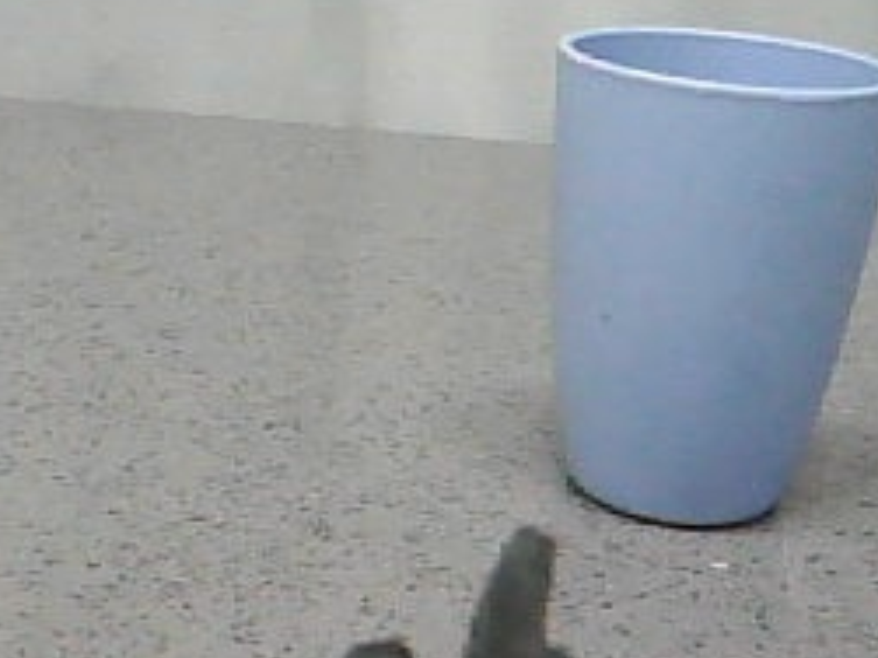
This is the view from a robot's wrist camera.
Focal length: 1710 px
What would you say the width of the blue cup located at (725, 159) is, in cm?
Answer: Approximately 6.8 cm.
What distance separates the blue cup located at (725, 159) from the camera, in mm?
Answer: Approximately 357 mm.
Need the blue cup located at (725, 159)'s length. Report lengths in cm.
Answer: Approximately 12.1 cm.
